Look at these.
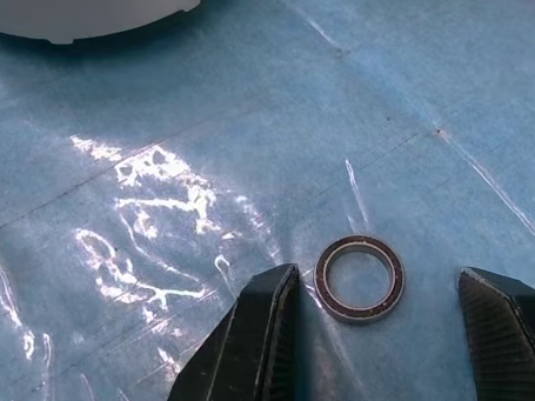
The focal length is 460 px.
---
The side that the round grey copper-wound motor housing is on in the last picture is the right.
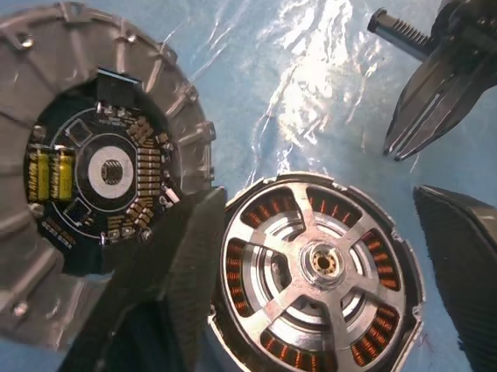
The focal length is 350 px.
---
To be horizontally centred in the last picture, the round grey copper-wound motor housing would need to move right.
